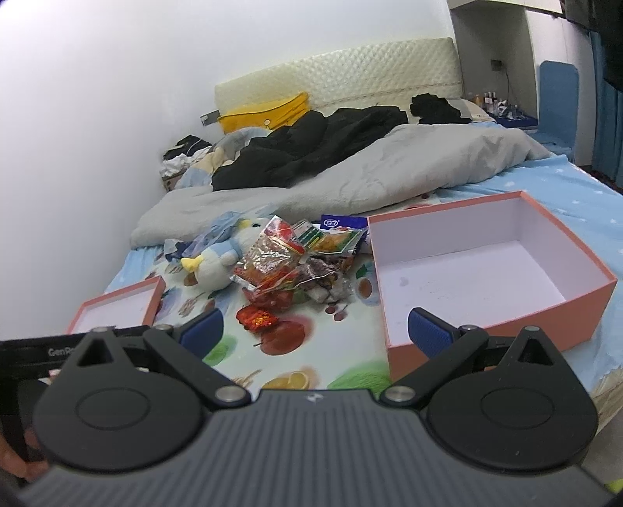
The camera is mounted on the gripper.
Q1. The box at (486, 257) is less than 0.9 metres from camera, true?
[A] Yes [B] No
A1. [A]

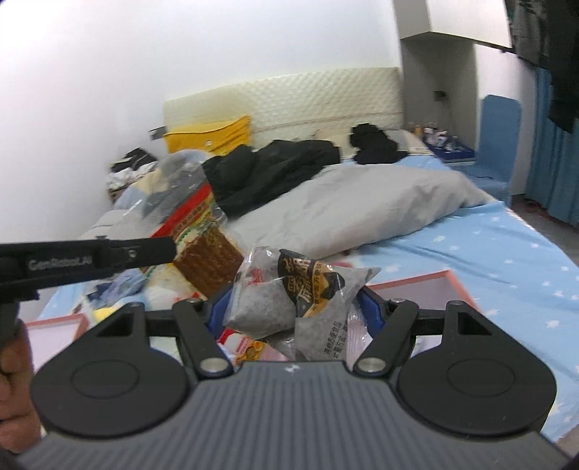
Q2. Pixel (126, 60) is less than 0.8 metres from camera, true?
[A] Yes [B] No
A2. [B]

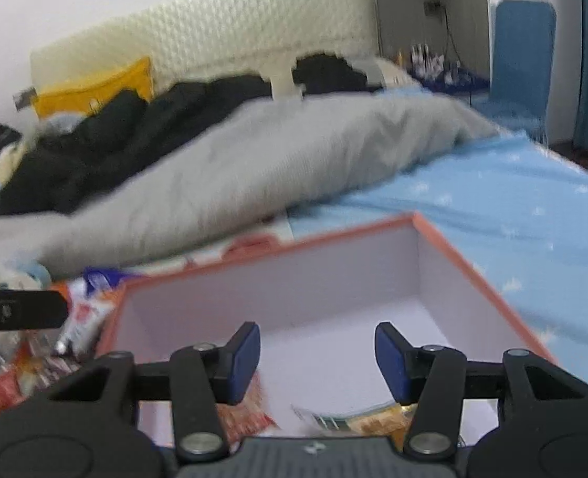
Q3. Pixel (386, 104) is less than 1 metre from camera, true?
[A] No [B] Yes
A3. [B]

